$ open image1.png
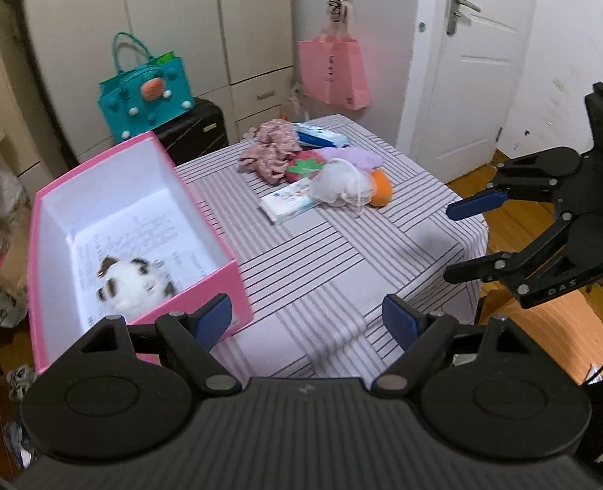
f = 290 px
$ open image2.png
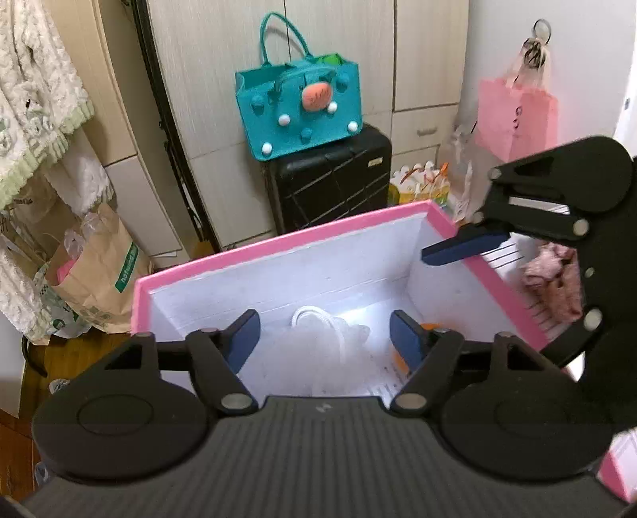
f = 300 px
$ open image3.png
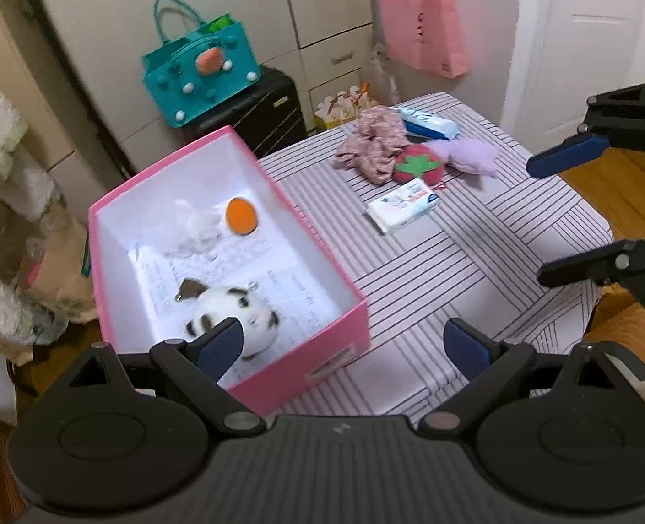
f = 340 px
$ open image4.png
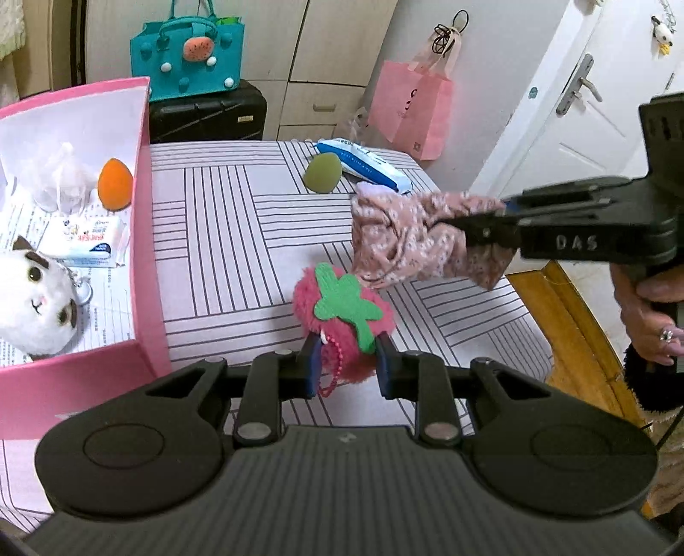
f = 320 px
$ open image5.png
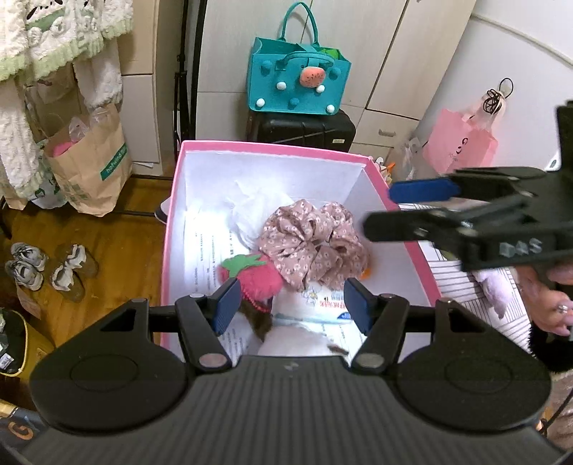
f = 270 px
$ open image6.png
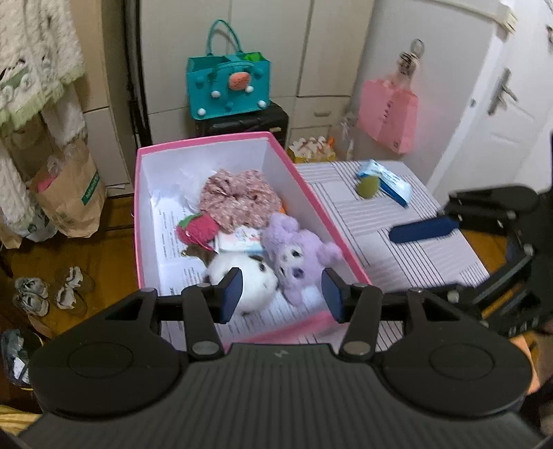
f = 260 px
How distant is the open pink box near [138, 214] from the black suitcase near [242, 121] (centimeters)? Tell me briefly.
The distance is about 73.3 centimetres.
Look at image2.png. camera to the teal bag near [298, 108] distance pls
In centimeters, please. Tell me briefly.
64.1 centimetres or so.
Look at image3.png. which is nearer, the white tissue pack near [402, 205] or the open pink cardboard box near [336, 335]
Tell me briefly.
The open pink cardboard box, by the look of it.
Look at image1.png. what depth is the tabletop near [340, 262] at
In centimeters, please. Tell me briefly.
The tabletop near [340, 262] sits about 35.2 centimetres away.
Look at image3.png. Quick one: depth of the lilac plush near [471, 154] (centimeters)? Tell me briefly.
About 39.0 centimetres.
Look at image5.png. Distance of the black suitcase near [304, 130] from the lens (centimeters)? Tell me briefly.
Around 81.8 centimetres.
